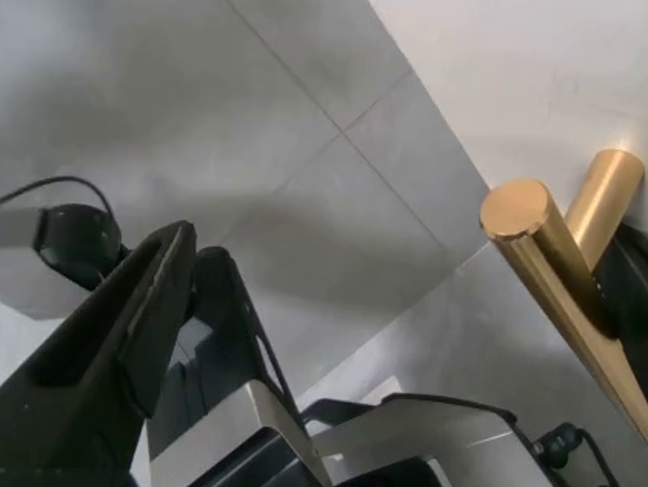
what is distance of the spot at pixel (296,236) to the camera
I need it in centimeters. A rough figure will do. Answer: 79 cm from the camera.
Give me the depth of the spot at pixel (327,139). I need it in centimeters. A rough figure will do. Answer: It's 70 cm away.
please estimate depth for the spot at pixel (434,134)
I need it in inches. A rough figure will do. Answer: It's roughly 29 in from the lens.
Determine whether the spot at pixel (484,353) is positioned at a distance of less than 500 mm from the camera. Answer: No
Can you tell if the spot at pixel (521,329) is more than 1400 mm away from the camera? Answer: No
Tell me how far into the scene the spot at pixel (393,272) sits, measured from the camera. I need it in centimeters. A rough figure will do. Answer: 89 cm.
